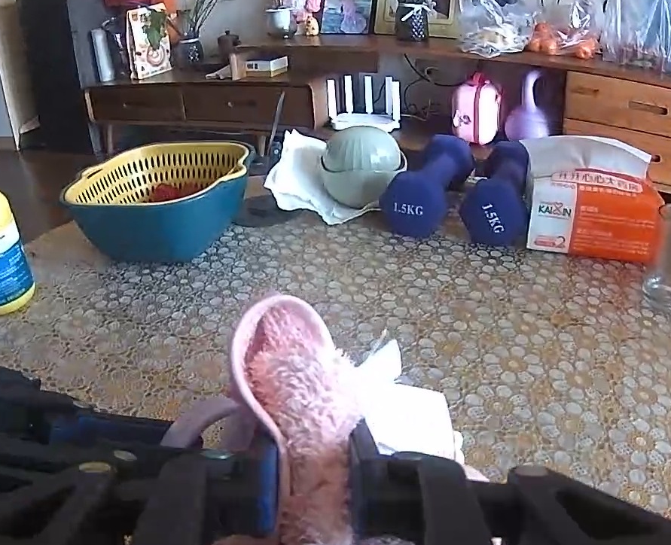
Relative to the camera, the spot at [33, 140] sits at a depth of 2.76 m.
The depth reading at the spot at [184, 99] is 2.12 m.
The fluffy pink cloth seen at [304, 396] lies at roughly 0.13 m from the camera.
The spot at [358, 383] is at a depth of 0.13 m.
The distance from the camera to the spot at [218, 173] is 0.61 m.
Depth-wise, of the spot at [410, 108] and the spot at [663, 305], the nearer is the spot at [663, 305].
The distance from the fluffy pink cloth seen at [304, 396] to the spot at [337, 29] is 2.12 m.
